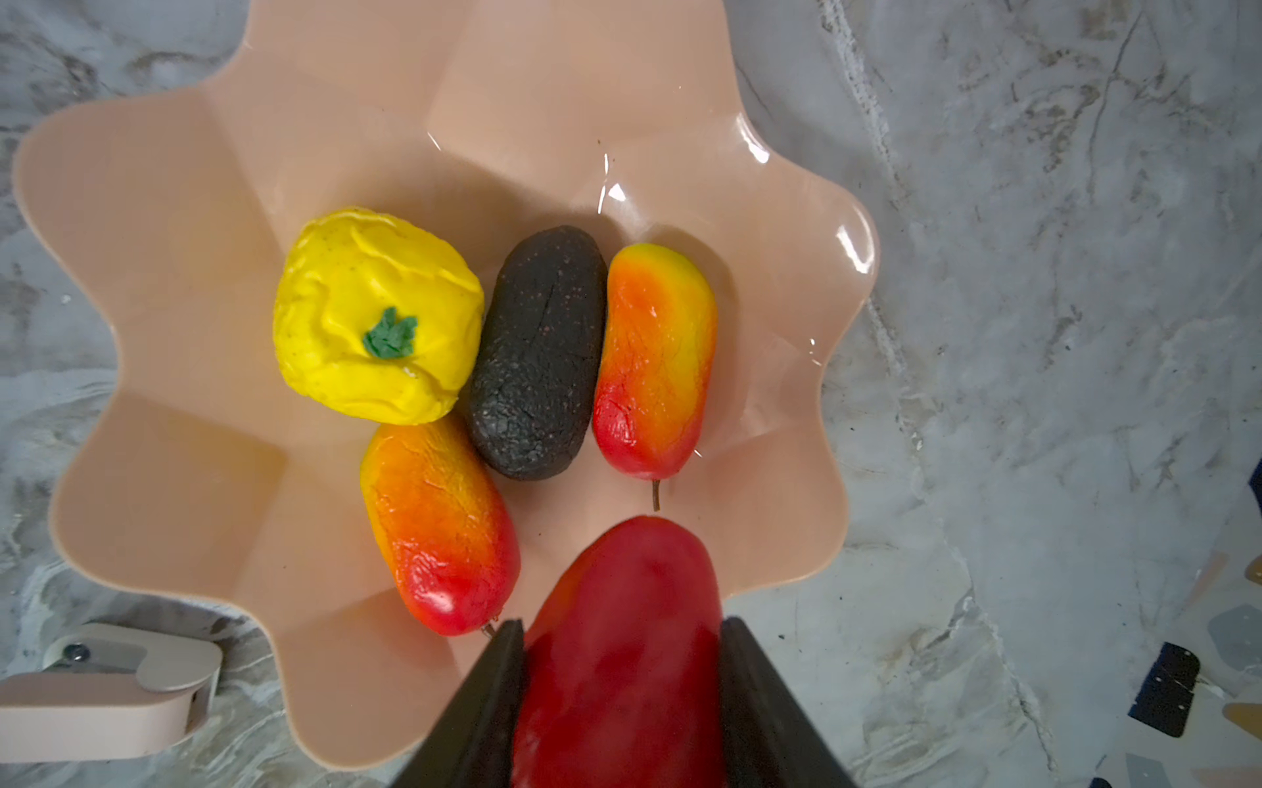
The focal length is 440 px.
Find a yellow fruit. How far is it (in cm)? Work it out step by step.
Pixel: (378, 362)
Edge pixels: (353, 415), (402, 220)
Apparent size = √((402 − 353)² + (415 − 220)²) = 201 px
True size ≈ 5.5 cm
Distance from the camera = focal length × true size / apparent size = 440 × 5.5 / 201 = 12.0 cm
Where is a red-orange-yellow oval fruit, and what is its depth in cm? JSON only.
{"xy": [444, 534], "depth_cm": 14.8}
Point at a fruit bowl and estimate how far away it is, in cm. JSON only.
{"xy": [488, 119], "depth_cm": 15.9}
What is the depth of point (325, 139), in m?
0.147
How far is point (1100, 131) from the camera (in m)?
0.222
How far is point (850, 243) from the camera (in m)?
0.145
